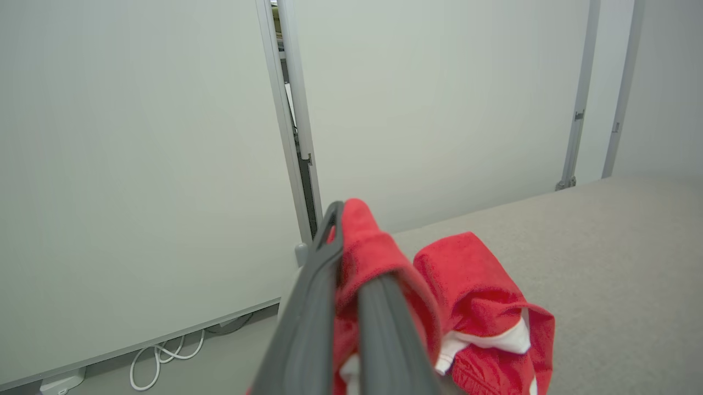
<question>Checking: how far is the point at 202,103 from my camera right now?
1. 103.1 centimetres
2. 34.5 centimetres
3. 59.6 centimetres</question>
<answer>3.</answer>
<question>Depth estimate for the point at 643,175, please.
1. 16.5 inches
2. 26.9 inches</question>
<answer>2.</answer>
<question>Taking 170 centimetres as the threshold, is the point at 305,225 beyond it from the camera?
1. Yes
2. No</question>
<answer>2.</answer>
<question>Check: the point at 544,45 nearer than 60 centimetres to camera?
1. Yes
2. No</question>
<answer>2.</answer>
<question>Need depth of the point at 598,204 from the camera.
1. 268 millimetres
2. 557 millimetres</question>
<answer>2.</answer>
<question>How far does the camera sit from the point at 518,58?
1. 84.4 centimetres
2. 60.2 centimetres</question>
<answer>1.</answer>
